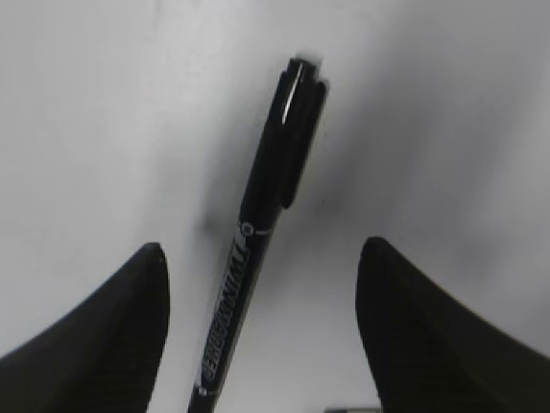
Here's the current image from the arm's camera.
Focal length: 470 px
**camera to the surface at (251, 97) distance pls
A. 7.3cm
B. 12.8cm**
B. 12.8cm

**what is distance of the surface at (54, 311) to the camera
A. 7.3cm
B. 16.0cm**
B. 16.0cm

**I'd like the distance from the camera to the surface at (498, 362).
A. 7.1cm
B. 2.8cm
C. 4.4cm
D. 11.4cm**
A. 7.1cm

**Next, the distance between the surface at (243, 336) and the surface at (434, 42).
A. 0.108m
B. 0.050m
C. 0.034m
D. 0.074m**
A. 0.108m

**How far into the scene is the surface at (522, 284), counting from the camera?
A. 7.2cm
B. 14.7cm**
B. 14.7cm

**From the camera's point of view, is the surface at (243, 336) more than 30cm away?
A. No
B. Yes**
A. No

